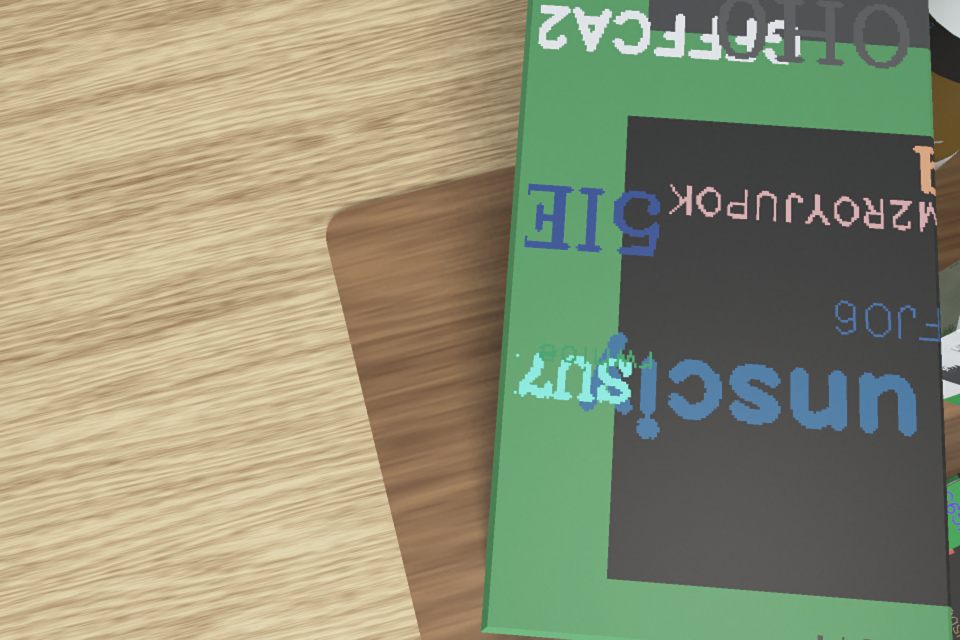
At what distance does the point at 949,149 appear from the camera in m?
0.320

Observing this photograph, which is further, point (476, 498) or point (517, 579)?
point (476, 498)

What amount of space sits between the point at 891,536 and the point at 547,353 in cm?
5.0

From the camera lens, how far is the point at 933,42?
0.877 ft

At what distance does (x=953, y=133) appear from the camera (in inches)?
12.01

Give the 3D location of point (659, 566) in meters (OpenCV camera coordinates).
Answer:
(0.023, 0.032, 0.123)

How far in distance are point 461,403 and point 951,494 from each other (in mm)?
173

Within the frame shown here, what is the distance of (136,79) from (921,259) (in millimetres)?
337

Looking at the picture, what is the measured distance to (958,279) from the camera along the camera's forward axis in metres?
0.295

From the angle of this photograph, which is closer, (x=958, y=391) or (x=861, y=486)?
(x=861, y=486)

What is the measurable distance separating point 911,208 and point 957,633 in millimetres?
238

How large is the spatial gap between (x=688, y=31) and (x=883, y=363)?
0.055 metres

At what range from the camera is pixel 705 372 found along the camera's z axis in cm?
12.9

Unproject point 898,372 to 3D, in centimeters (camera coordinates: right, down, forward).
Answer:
(5.6, 0.7, 12.8)

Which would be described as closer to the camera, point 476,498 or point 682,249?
point 682,249

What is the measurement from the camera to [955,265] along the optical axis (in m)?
0.301

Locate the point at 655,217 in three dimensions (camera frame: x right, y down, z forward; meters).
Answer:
(0.025, -0.014, 0.134)

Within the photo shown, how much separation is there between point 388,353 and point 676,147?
0.763ft

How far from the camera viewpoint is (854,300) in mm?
131

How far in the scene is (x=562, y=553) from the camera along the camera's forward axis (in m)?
0.123

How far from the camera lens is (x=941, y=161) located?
13.14 inches
